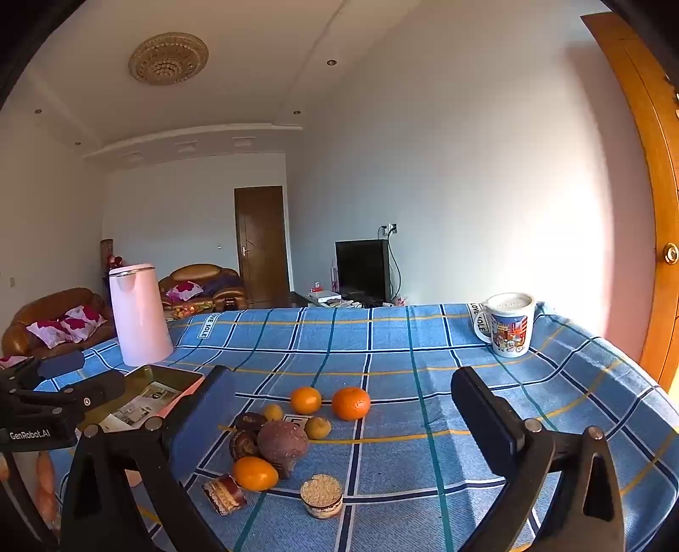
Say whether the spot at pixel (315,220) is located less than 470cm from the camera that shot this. yes
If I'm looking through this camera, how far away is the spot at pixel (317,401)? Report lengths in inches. 12.1in
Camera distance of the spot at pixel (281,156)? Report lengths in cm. 427.3cm
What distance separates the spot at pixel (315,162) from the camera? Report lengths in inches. 120.9in
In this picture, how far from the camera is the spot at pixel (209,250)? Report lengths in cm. 395.5cm
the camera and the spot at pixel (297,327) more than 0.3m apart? yes
